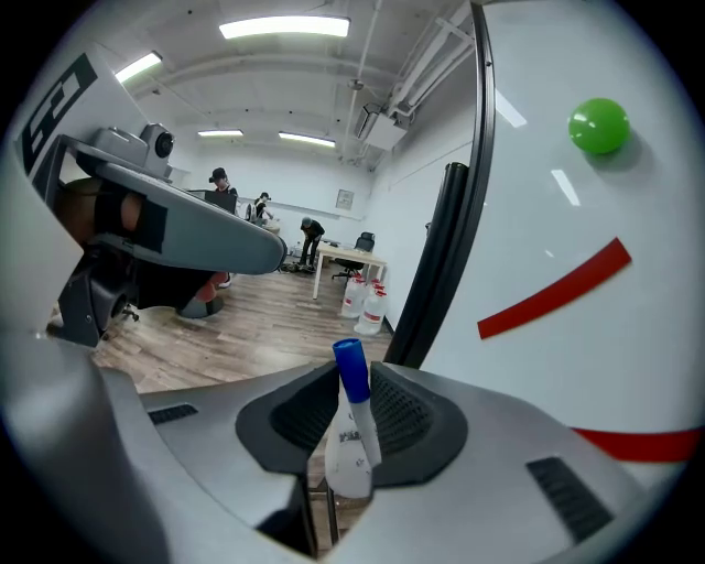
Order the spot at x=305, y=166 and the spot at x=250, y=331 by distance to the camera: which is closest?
spot at x=250, y=331
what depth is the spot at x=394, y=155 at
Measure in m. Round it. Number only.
2.8
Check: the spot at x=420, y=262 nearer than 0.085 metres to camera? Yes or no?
No.
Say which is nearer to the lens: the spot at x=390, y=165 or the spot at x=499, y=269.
spot at x=499, y=269
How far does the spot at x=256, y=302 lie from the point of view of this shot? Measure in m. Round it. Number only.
2.0
